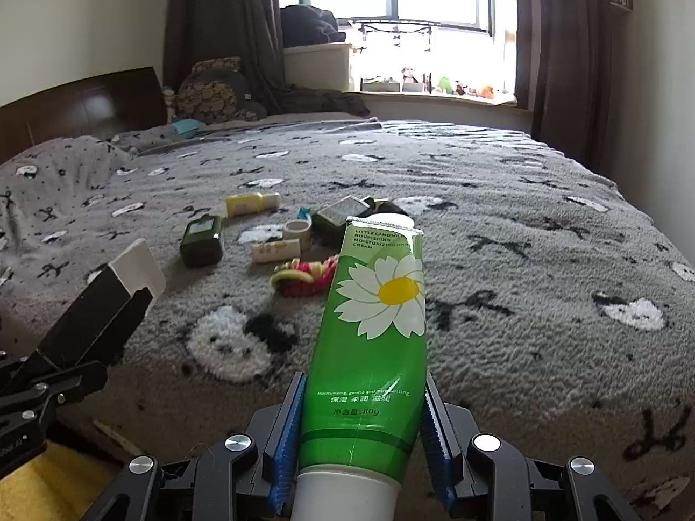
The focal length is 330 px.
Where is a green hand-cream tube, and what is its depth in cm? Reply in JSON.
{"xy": [363, 399], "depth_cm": 9.9}
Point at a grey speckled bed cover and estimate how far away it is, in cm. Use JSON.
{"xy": [573, 328], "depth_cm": 23.3}
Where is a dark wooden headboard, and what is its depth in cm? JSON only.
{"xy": [104, 105], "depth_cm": 102.9}
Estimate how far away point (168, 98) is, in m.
1.42
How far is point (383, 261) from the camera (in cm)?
14.9
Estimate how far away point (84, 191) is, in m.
0.73
